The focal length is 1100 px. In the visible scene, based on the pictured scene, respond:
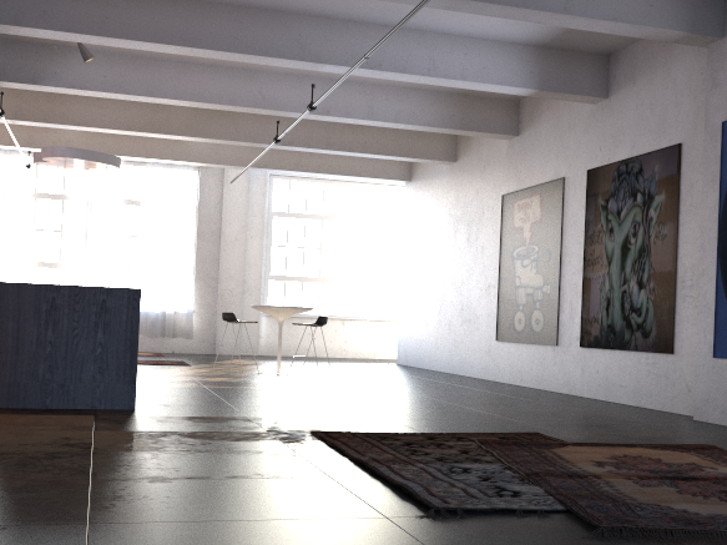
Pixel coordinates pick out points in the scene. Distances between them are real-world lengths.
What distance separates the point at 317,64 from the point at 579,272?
3.94 m

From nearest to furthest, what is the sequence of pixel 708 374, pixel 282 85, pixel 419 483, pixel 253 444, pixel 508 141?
pixel 419 483, pixel 253 444, pixel 708 374, pixel 282 85, pixel 508 141

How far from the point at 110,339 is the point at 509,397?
16.1 ft

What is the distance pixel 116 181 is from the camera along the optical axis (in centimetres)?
2254

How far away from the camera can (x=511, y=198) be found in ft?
50.8

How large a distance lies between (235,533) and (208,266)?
19080 mm

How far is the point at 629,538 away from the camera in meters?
4.01

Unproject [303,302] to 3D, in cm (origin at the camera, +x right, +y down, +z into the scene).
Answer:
(-123, 63, 2355)

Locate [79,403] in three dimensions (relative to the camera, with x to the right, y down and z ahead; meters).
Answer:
(-2.19, 1.02, 8.94)

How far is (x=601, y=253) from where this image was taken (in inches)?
491

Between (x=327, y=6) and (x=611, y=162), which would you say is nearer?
(x=327, y=6)

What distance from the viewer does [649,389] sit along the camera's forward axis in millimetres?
11148

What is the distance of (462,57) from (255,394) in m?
4.28

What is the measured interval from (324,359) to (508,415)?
12.6 metres

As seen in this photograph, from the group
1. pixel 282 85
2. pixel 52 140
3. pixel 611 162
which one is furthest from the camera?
pixel 52 140

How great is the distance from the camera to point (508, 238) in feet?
51.0

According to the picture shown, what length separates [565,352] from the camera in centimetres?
1333

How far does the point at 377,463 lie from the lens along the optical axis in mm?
5801

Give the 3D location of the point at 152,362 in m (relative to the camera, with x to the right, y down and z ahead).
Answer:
(-3.27, 1.41, 17.85)

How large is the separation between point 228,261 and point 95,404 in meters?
13.9

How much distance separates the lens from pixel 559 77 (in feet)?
40.8

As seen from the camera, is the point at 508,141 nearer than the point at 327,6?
No

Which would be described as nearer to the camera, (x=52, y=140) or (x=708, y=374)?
(x=708, y=374)
